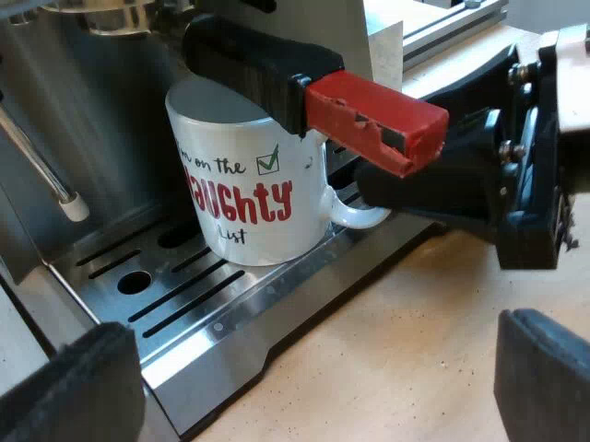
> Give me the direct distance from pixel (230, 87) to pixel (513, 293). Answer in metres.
0.242 m
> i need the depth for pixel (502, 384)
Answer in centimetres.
Pixel (502, 384) sits about 11.6 cm away.
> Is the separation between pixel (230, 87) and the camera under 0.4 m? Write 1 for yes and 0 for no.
1
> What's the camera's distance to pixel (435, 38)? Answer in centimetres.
It's about 63.1 cm away.
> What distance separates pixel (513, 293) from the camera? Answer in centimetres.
It's about 36.8 cm away.
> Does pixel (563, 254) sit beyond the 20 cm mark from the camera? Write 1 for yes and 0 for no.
1
